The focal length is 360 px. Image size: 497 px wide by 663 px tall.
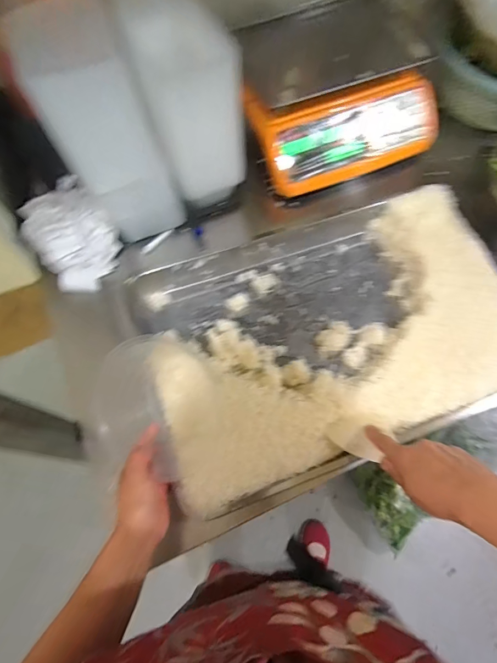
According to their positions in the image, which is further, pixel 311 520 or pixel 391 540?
pixel 311 520

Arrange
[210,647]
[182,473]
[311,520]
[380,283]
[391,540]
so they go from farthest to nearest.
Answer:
1. [311,520]
2. [391,540]
3. [380,283]
4. [182,473]
5. [210,647]

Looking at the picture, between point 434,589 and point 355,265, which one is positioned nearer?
point 355,265

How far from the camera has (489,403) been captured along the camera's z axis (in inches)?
19.38

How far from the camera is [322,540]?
1.143m

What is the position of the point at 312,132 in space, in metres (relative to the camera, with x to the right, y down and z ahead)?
(0.120, -0.362, 0.681)

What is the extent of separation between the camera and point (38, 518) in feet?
4.762

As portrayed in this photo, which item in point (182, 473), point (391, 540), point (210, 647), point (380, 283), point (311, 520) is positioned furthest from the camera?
point (311, 520)

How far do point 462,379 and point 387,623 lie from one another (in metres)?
0.377

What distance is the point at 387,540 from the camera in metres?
1.051

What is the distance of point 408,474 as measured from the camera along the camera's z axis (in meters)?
0.367

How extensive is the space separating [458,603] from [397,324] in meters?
1.118

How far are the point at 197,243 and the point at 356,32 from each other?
58.2cm

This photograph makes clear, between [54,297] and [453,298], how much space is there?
26.29 inches

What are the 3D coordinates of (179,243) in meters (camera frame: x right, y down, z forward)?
(-0.129, -0.166, 0.709)

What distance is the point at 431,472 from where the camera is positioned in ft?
1.118

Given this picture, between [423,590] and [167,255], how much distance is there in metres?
1.320

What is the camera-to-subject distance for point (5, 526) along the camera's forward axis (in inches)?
54.74

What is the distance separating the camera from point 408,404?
494mm

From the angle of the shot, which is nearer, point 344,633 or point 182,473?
point 344,633

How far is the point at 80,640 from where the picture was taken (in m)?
0.329

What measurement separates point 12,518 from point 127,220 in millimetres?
1371

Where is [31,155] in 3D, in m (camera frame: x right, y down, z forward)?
(-0.455, -0.366, 0.814)
